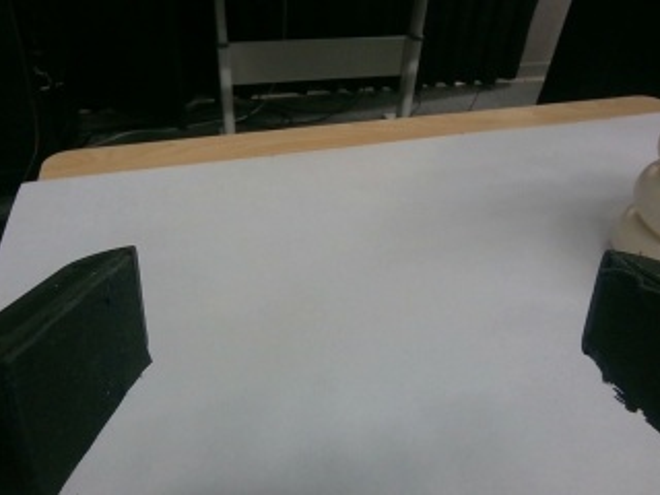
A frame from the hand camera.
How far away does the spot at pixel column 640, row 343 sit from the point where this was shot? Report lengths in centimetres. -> 8.0
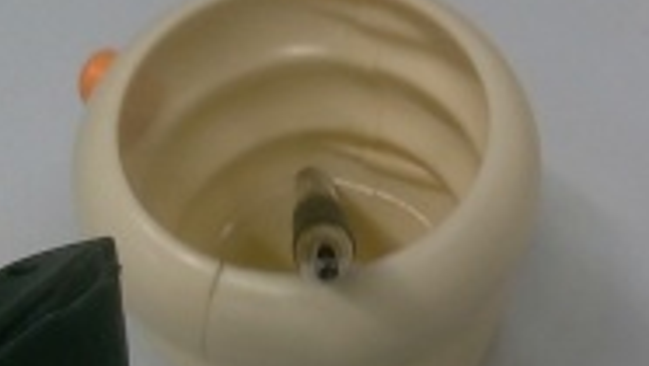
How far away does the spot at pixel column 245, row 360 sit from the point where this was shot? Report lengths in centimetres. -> 14.7
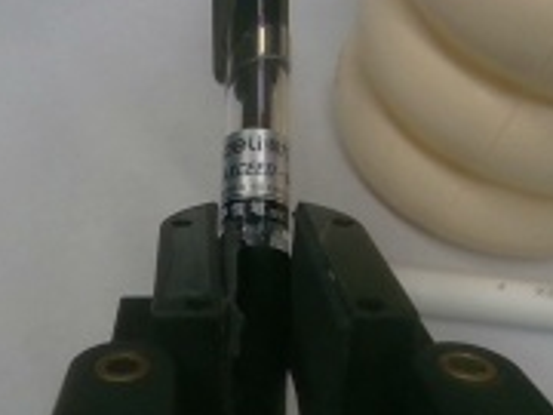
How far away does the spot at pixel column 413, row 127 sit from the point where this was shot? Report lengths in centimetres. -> 17.8
